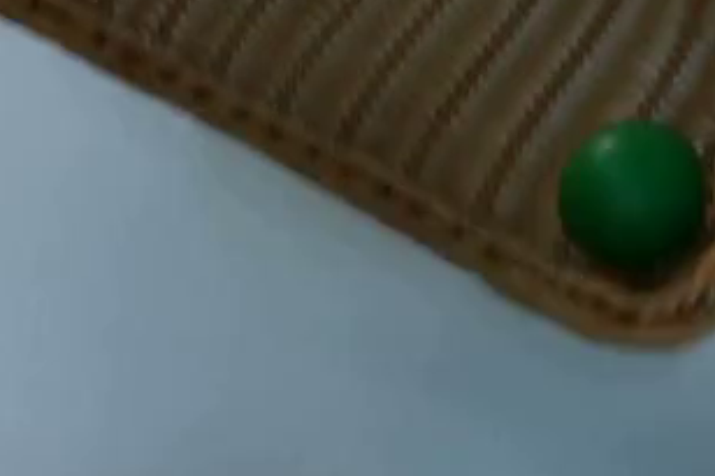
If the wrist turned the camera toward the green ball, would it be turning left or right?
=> right
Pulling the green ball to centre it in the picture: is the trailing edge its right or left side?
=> right
